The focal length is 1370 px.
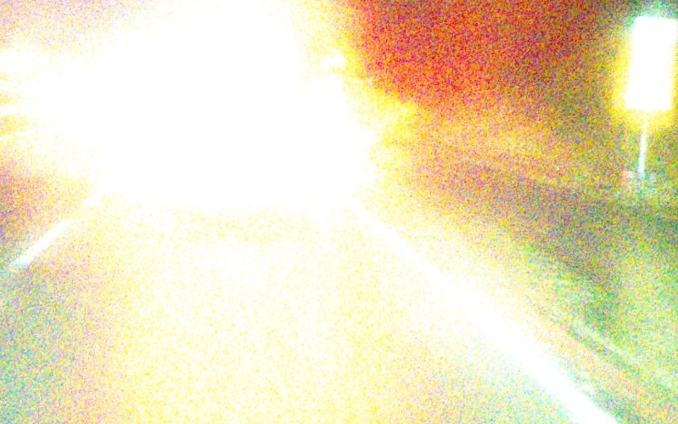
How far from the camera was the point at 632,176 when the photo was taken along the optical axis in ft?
65.5

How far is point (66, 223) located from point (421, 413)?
833 centimetres

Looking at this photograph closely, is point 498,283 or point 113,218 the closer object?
point 498,283

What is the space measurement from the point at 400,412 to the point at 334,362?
38.0 inches

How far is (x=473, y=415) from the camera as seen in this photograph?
6499 mm

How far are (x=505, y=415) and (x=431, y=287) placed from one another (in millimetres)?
3868

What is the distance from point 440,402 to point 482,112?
35.6m

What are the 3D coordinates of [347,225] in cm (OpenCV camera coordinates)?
(8, 13, 1435)

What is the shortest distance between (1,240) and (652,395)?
25.3 ft

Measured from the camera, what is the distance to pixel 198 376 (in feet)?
23.1

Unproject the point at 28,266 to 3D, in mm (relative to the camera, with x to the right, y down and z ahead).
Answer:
(-2548, 424, 11215)

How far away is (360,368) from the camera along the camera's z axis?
7.36 meters

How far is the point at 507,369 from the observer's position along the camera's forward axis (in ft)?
24.5

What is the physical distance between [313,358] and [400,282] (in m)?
2.81

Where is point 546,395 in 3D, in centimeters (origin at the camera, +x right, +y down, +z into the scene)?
(104, 87, 704)

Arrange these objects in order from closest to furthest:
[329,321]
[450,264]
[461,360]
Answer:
1. [461,360]
2. [329,321]
3. [450,264]

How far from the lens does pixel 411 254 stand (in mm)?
12444

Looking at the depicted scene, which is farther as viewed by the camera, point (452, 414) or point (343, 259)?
point (343, 259)

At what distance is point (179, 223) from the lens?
14.4 m

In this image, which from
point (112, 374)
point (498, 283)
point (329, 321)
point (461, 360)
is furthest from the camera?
point (498, 283)

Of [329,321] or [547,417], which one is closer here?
[547,417]

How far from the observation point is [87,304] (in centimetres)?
923

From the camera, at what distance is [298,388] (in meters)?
7.13
